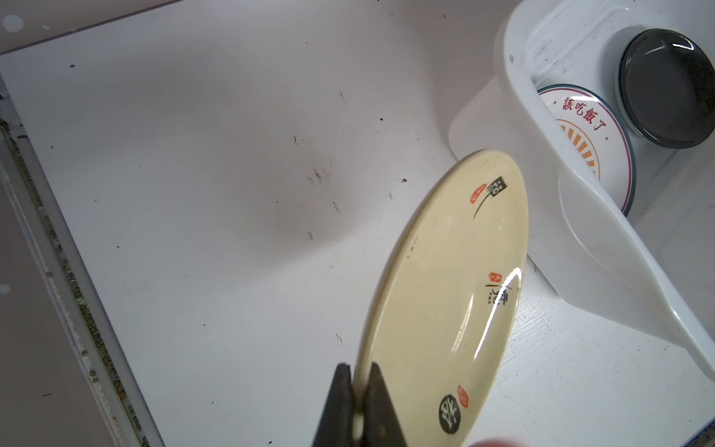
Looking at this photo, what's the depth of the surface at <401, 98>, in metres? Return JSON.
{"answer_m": 0.320}
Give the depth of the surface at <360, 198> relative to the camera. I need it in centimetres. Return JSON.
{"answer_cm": 30.6}
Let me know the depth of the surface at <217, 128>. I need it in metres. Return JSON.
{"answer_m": 0.285}
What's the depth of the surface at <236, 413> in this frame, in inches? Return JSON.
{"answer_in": 10.9}
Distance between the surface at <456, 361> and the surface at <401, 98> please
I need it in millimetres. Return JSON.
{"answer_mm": 264}
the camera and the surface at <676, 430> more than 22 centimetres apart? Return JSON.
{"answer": true}
